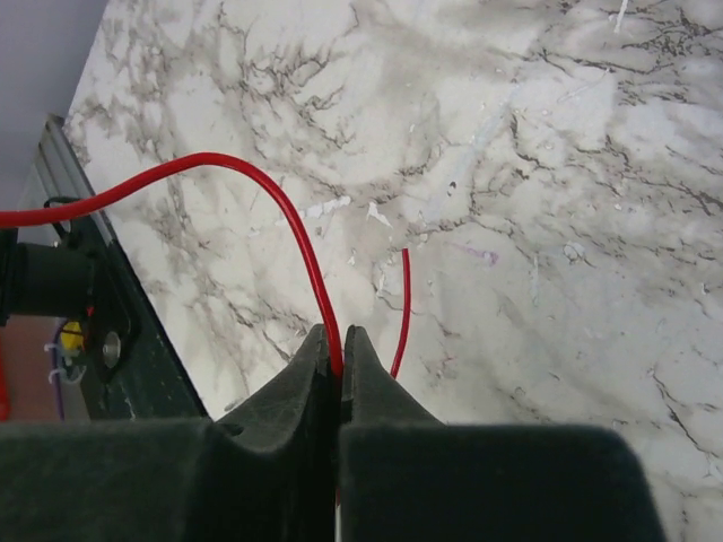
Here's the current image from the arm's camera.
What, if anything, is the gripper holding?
The gripper is holding a thin red wire or cable between its dark jaws.

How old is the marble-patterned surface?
Can't tell from the photo.

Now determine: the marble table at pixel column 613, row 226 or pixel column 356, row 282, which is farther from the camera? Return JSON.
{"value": "pixel column 356, row 282"}

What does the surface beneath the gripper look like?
It is a white, marble-patterned surface with grey veins and some scuff marks.

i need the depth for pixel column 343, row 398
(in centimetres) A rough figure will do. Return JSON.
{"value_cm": 9}

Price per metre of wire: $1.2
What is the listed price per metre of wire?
The listed price is $1.2 per metre.

